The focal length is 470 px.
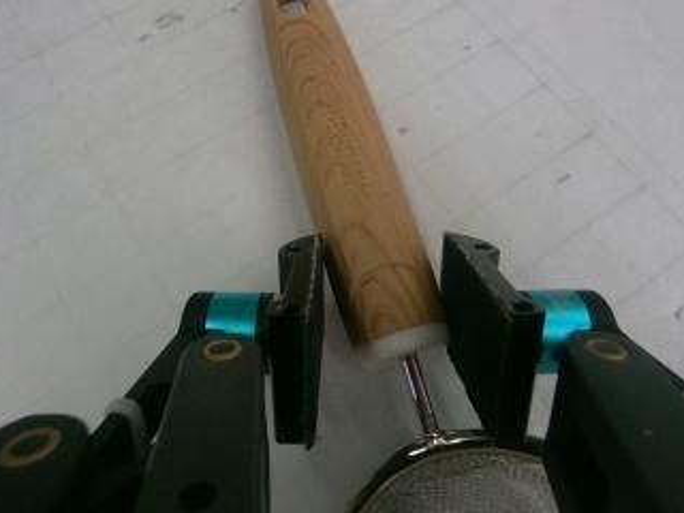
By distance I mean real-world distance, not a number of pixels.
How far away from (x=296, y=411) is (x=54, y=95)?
4.82 inches

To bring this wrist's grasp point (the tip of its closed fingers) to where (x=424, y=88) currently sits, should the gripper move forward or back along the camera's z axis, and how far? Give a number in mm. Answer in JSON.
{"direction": "forward", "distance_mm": 21}

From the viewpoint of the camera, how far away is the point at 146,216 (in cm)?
12.2

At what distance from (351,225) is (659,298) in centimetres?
7.9

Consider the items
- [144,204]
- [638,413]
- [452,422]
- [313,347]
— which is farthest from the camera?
[144,204]

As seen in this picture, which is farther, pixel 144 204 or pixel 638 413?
pixel 144 204

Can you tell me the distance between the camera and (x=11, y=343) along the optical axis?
4.38 inches

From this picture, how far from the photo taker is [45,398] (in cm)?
10.7

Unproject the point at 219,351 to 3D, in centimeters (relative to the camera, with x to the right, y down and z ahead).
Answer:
(-1.8, 1.4, 6.7)

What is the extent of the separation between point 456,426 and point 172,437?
0.06 meters

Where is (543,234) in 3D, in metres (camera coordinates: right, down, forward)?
(0.051, -0.006, 0.118)

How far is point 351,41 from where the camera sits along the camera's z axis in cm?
13.9

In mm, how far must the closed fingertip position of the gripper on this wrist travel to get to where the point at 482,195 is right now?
38

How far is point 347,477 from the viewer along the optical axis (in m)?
0.10

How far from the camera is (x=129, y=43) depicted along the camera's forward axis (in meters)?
0.14

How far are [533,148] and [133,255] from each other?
0.11 metres

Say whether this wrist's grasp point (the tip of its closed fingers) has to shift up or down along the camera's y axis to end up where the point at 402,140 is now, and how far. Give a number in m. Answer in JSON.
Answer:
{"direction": "up", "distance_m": 0.038}

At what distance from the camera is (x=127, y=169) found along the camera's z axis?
12.6cm

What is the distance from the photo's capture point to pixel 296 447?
10.3 cm

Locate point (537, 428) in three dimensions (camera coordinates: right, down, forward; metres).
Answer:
(0.038, 0.033, 0.090)

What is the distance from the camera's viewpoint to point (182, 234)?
12.0 cm

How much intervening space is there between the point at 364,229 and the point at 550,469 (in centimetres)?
5.1

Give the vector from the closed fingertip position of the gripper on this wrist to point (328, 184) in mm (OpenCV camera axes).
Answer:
(-10, -21, -17)

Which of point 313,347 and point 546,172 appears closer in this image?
point 313,347

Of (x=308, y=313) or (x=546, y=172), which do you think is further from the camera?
(x=546, y=172)

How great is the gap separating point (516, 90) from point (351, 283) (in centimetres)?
8.3

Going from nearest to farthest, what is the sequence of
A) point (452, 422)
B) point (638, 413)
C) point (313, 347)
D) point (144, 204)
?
point (638, 413), point (313, 347), point (452, 422), point (144, 204)
